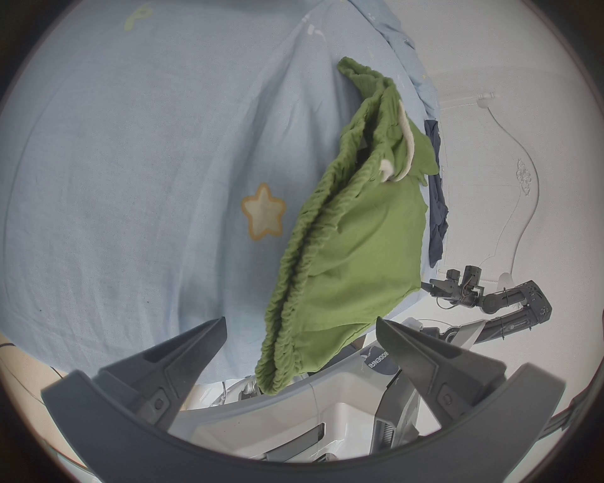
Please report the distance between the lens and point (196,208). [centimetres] 8.2 cm
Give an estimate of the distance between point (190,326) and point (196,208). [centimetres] 7.2 cm
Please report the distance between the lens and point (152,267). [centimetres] 6.9 cm
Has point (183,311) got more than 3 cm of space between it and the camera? Yep
